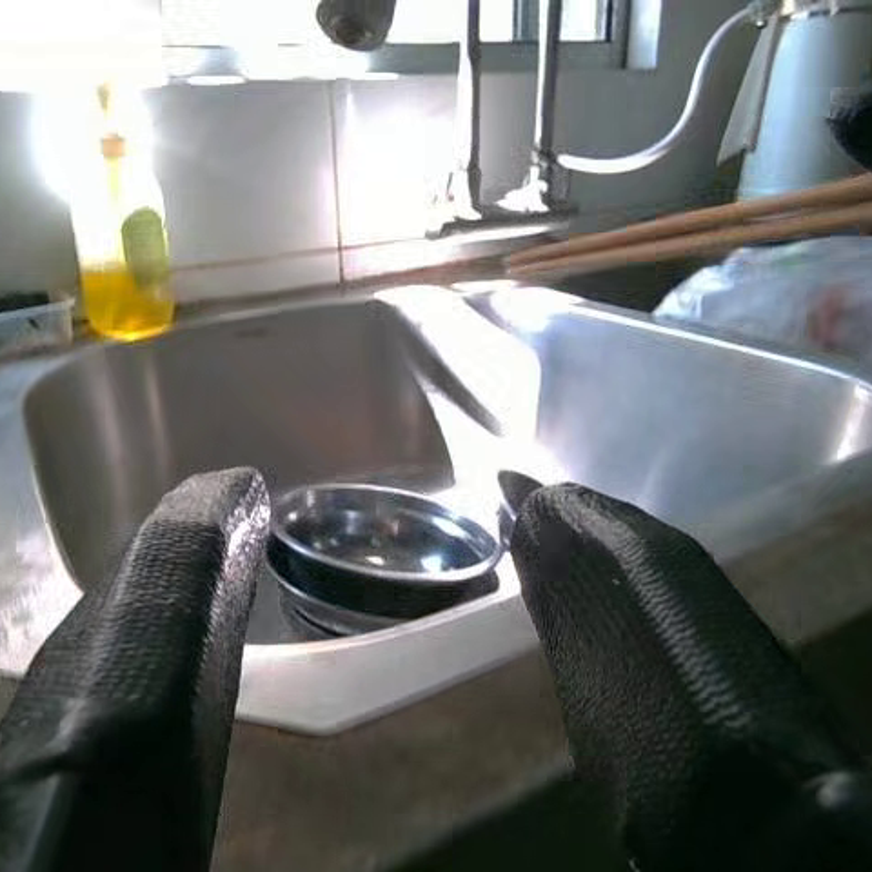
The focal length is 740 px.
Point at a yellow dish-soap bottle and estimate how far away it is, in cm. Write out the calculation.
Pixel: (120, 217)
Edge pixels: (100, 86), (135, 338)
Size in pixels = sqrt((135 - 100)**2 + (338 - 86)**2) = 254 px
True size ~ 19.0 cm
Distance from the camera = focal length * true size / size in pixels = 740 * 19.0 / 254 = 55.4 cm
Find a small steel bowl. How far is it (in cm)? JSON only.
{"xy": [369, 549], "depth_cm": 54.8}
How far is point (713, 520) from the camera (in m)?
0.273
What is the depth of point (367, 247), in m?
0.749
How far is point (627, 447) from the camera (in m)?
0.580
